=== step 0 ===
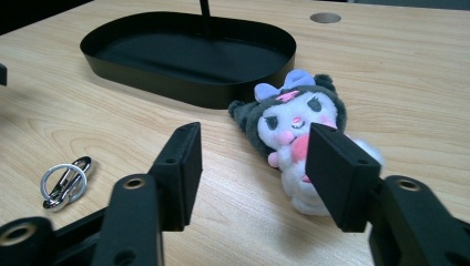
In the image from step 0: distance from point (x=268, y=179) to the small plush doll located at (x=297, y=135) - 45mm
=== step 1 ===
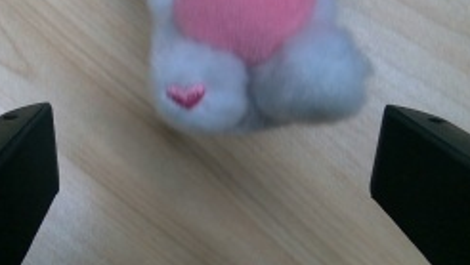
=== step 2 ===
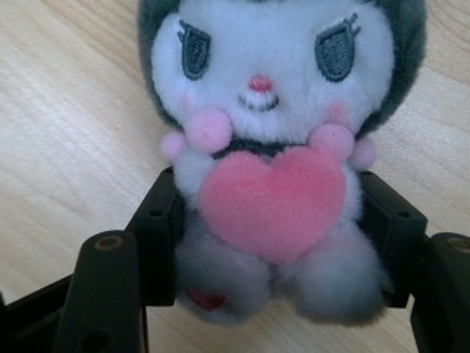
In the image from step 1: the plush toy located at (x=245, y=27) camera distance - 89mm
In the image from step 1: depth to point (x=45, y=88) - 128mm
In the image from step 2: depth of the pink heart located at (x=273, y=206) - 59mm
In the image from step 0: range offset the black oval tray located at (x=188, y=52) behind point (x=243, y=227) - 181mm
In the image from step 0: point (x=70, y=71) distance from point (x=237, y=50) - 233mm
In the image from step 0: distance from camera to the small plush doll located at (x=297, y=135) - 154mm
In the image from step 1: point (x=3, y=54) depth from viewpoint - 125mm
